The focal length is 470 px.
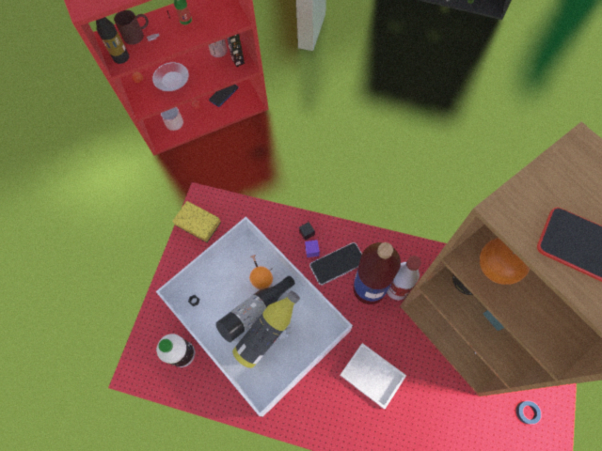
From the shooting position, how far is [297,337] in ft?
3.954

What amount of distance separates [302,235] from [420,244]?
328 millimetres

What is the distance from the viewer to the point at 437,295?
102.5cm

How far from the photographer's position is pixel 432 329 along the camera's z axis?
1.197 m

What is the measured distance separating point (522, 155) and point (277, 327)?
1.548 meters

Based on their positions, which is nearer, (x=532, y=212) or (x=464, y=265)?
(x=532, y=212)

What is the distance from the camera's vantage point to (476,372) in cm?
115.4

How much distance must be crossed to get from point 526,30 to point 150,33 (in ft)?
6.022

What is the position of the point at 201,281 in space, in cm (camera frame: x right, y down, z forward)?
(-26.8, 15.1, 127.0)

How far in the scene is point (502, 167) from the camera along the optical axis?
2082mm

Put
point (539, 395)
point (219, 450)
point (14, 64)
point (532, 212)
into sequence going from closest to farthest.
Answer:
point (532, 212)
point (539, 395)
point (219, 450)
point (14, 64)

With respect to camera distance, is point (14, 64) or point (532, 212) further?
point (14, 64)

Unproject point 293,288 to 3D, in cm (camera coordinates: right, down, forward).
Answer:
(-2.1, 17.0, 125.5)

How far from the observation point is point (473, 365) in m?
1.161

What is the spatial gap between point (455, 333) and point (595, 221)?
612 millimetres

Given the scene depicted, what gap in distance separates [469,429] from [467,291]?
366 millimetres

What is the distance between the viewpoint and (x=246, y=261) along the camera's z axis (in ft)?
4.224

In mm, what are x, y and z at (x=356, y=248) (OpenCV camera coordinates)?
(151, 63, 1288)

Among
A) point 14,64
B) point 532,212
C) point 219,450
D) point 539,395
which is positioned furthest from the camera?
point 14,64

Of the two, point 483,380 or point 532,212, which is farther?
point 483,380

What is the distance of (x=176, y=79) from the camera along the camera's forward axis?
1.974 metres

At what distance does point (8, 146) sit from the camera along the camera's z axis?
2.197 meters

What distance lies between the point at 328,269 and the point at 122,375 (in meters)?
0.591
